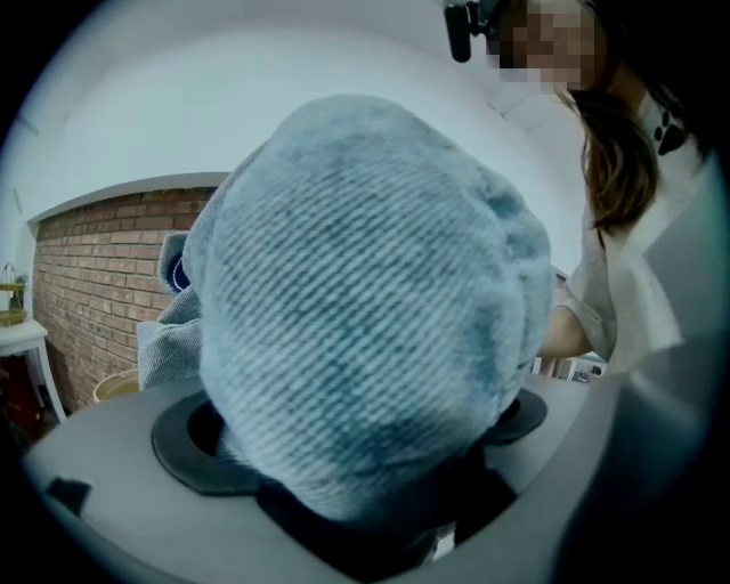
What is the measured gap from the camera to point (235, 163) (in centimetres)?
36.4

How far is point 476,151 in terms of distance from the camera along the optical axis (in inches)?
24.90

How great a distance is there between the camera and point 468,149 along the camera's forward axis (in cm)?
61.2

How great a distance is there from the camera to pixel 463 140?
0.607 m
